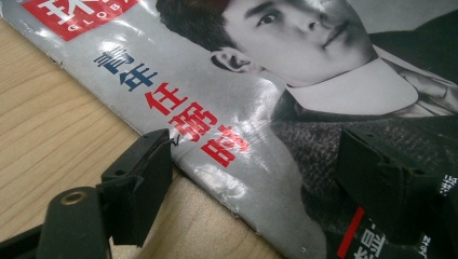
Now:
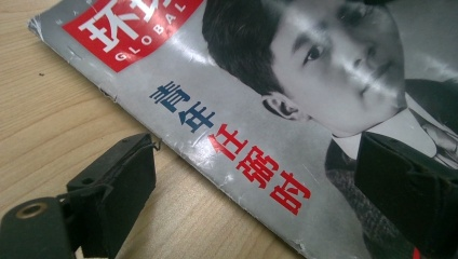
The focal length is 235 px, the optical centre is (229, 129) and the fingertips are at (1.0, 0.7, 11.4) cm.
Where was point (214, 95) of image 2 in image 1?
[160, 57]
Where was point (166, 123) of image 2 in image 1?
[106, 84]
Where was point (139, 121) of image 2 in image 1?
[81, 83]
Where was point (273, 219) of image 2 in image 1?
[199, 170]
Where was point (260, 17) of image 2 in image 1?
out of view
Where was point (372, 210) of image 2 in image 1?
[318, 163]
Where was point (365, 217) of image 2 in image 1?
[309, 170]
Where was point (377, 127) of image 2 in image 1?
[345, 76]
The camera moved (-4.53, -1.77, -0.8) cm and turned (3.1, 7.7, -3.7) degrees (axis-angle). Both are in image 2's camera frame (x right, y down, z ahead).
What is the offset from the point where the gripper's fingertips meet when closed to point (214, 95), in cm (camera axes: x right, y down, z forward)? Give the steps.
In image 1: (160, 57)
Lens distortion: small
Corrected for the turn = (160, 57) rotated by (-3.1, -7.7, 3.7) degrees = (130, 62)
Shift in x = 130 − 214 = -84 px
Pixels from centre = 130 − 229 = -99 px
Depth = (focal length × move right − pixels from centre × move ahead) ÷ shift = (235 × (-4.53) − (-99) × (-0.8)) ÷ (-84) = (-1064.55 − 79.2) ÷ (-84) = -1143.75 ÷ (-84) = 13.6 cm
Right of the camera = (x − centre x) × depth ÷ focal length = (214 − 229) × 13.6 ÷ 235 = -0.9 cm
Down from the camera = (y − centre y) × depth ÷ focal length = (95 − 129) × 13.6 ÷ 235 = -2.0 cm
From the fingertips = (right, down, depth) − fingertips = (-0.9, -2.0, 13.6) − (1.0, 0.7, 11.4) = (-1.9, -2.7, 2.2) cm
Between the fingers? no
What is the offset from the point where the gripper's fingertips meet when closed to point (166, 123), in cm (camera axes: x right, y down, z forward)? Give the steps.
In image 1: (106, 84)
Lens distortion: small
Corrected for the turn = (106, 84) rotated by (-3.1, -7.7, 3.7) degrees = (67, 84)
Shift in x = 67 − 166 = -99 px
Pixels from centre = 67 − 229 = -162 px
Depth = (focal length × move right − pixels from centre × move ahead) ÷ shift = (235 × (-4.53) − (-162) × (-0.8)) ÷ (-99) = (-1064.55 − 129.6) ÷ (-99) = -1194.15 ÷ (-99) = 12.1 cm
Right of the camera = (x − centre x) × depth ÷ focal length = (166 − 229) × 12.1 ÷ 235 = -3.2 cm
Down from the camera = (y − centre y) × depth ÷ focal length = (123 − 129) × 12.1 ÷ 235 = -0.3 cm
From the fingertips = (right, down, depth) − fingertips = (-3.2, -0.3, 12.1) − (1.0, 0.7, 11.4) = (-4.2, -1.0, 0.7) cm
Between the fingers? maybe
